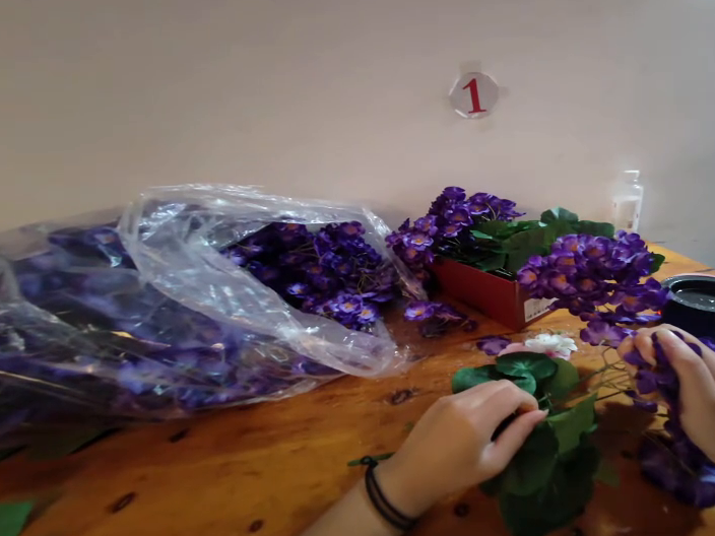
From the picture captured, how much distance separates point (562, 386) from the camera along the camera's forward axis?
0.828 ft

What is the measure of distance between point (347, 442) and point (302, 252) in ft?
1.341

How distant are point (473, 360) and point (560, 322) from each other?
0.546 ft

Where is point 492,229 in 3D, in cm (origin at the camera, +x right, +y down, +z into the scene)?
(23.2, -9.1, 52.3)

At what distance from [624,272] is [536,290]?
101mm

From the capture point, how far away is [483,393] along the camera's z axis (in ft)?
0.733

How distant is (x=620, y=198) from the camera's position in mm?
604

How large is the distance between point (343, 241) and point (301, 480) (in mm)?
472

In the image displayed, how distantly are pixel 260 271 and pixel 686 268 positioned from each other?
0.804 m

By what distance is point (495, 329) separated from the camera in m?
0.458

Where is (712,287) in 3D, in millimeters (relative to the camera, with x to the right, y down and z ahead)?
(482, 41, 314)

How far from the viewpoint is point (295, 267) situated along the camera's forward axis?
665 millimetres

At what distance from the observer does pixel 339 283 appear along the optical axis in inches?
25.11

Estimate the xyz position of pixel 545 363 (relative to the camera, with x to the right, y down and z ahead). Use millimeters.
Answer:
(183, 130, 283)

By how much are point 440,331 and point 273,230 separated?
1.263 ft

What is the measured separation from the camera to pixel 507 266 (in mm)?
449

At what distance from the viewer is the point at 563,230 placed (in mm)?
388

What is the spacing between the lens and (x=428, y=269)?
1.982ft
